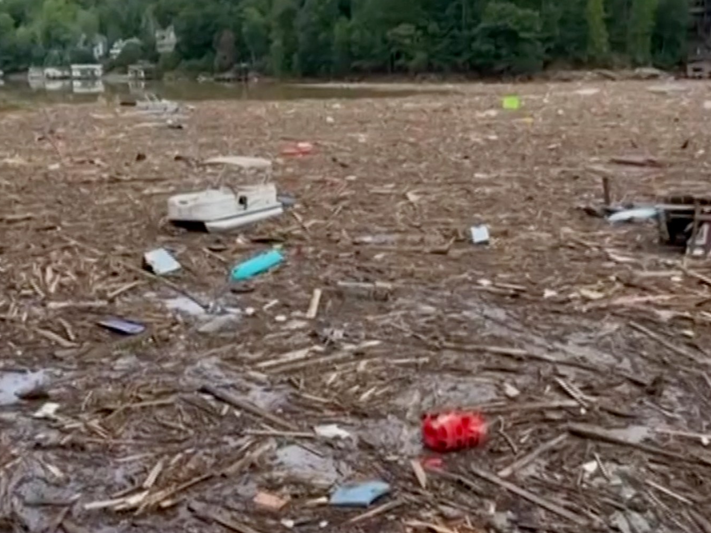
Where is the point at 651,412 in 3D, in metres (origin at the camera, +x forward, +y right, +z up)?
(5.08, 1.61, -0.80)

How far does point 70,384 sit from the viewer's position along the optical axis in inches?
216

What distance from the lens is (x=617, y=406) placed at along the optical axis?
514 centimetres

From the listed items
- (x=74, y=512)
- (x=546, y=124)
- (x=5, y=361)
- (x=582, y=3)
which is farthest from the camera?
(x=582, y=3)

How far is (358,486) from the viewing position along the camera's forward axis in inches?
167

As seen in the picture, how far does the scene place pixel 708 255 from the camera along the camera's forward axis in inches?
319

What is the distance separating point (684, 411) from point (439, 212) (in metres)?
5.75

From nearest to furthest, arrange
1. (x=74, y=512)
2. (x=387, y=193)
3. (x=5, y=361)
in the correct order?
1. (x=74, y=512)
2. (x=5, y=361)
3. (x=387, y=193)

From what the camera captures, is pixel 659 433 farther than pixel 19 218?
No

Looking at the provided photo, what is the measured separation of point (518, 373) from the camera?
221 inches

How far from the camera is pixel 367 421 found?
4.98 m

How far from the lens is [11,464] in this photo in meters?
4.49

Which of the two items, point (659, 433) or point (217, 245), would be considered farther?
point (217, 245)

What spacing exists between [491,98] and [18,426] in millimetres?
28283

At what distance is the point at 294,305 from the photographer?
23.1ft

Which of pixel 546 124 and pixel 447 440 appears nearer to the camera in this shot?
pixel 447 440

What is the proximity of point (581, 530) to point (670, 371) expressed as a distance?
6.67ft

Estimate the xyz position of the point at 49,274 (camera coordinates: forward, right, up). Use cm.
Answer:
(778, -263, -7)

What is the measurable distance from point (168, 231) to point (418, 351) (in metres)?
4.25

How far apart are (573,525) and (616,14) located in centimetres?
7119

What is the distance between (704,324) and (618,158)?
8703 millimetres

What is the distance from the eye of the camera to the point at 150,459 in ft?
14.9

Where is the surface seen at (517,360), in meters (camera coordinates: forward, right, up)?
(5.82, 1.02, -0.59)
